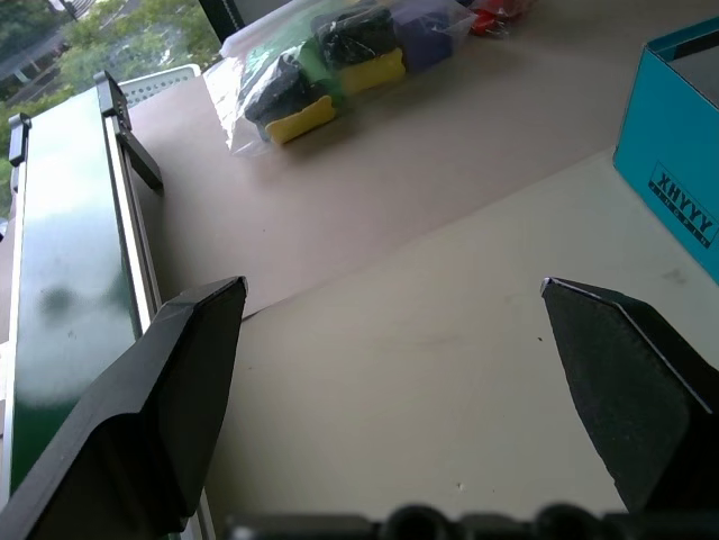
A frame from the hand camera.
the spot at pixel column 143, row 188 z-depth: 17.9 inches
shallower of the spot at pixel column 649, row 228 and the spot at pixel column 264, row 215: The spot at pixel column 649, row 228
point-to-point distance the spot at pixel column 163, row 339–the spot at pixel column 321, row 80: 14.4 inches
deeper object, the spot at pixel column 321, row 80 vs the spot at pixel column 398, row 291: The spot at pixel column 321, row 80
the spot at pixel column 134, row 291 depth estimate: 11.0 inches
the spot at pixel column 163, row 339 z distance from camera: 2.8 inches
